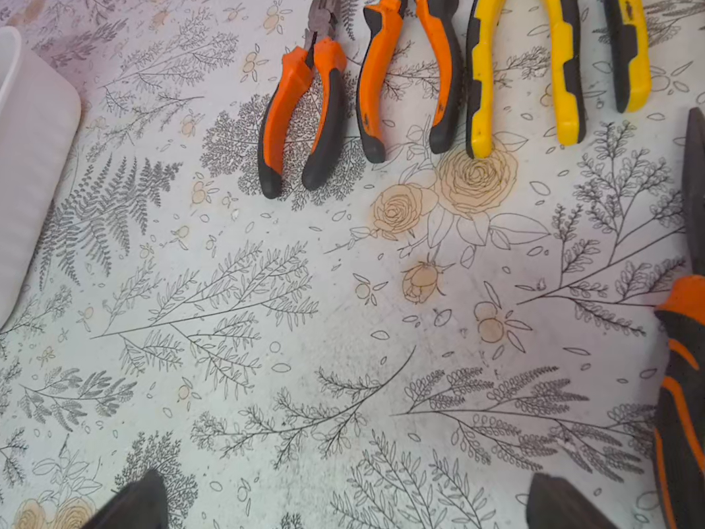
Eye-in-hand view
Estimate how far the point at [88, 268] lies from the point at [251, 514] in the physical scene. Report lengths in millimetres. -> 210 millimetres
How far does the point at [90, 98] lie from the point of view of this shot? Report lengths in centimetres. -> 39.0 centimetres
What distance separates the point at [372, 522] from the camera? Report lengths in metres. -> 0.190 metres
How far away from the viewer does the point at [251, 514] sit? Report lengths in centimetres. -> 21.2 centimetres
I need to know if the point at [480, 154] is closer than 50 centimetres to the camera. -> yes
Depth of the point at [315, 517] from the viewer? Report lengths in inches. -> 7.9 inches
